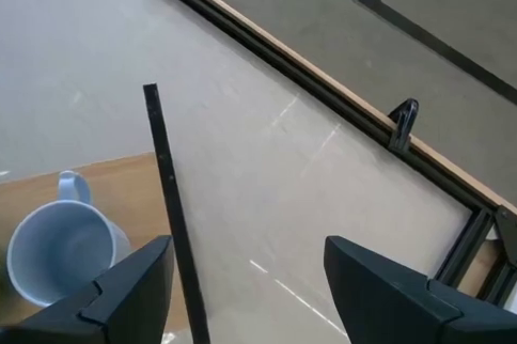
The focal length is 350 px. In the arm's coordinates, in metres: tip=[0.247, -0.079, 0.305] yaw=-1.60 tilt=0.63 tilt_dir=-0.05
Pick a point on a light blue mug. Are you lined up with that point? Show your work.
Light blue mug: at (67, 244)
Spot straight below the gripper: (230, 280)
Error right in the image ≈ -0.173 m
Error up in the image ≈ 0.034 m
Image right, in the arm's axes = (cos(yaw), sin(yaw)) = (cos(-1.60), sin(-1.60)) = (-0.029, -1.000)
Image up, in the arm's axes = (-sin(yaw), cos(yaw)) = (1.000, -0.029)
Move = error right × image right + error up × image up = -0.173 × (-0.029, -1.000) + 0.034 × (1.000, -0.029) = (0.039, 0.172) m
Target = tip + move = (0.247, -0.079) + (0.039, 0.172) = (0.286, 0.093) m
Distance to move = √(0.039² + 0.172²) = 0.176 m
Lined up (within 0.02 m)? 0.176 ≥ 0.02, so no
